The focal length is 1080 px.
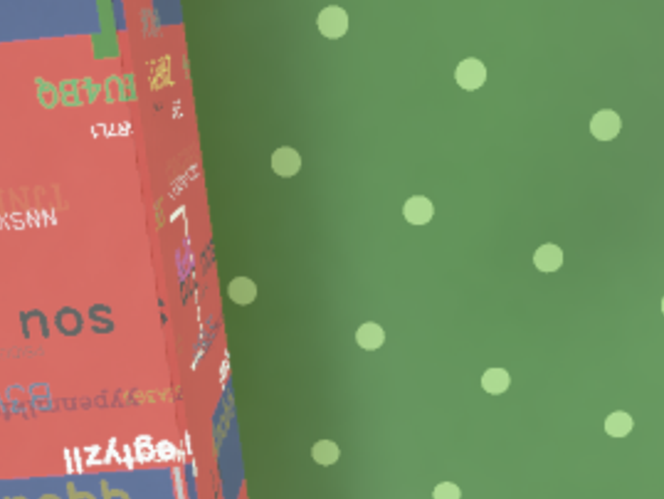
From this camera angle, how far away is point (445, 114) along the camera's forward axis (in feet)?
0.519

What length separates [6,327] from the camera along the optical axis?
0.131 meters

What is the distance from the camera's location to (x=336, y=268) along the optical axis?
16.4 centimetres

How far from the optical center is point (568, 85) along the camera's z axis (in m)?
0.156

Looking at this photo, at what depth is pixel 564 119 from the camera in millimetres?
158

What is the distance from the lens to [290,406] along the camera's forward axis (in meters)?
0.169
